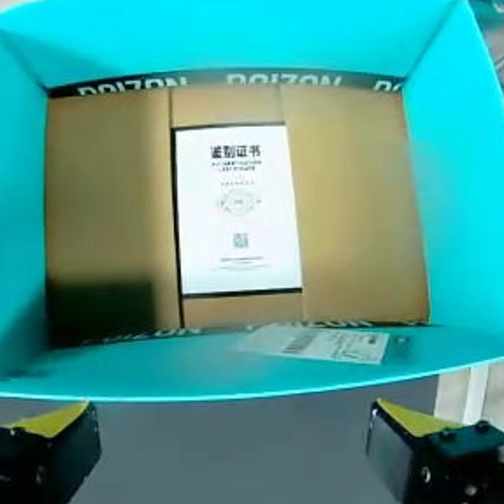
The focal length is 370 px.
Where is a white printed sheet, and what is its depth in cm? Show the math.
Location: (236, 213)
Edge pixels: (231, 125), (241, 293)
Size in the image = √((241 − 231)² + (293 − 125)²) = 168 px
Physical size ≈ 16.7 cm
Depth = focal length × physical size ÷ size in the image = 370 × 16.7 ÷ 168 = 36.8 cm
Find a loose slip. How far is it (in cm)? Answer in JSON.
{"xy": [315, 341], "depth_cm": 26.8}
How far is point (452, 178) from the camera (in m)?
0.284
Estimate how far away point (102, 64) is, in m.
0.287
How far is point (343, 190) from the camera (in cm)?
34.7
